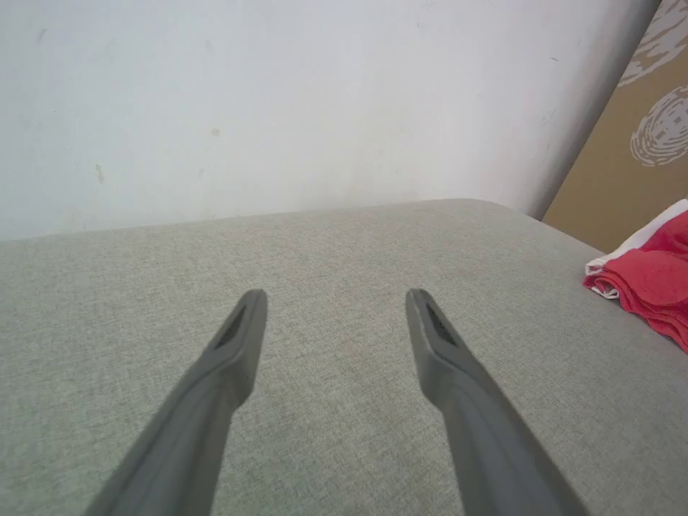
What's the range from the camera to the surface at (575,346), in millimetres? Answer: Roughly 247mm.
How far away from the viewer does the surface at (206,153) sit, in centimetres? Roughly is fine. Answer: The depth is 45cm.
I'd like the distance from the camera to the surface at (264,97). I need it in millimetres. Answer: Close to 451mm.
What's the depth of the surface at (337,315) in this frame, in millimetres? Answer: I'd estimate 219mm.
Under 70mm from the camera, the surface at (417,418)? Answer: no
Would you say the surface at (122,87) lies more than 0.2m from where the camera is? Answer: yes
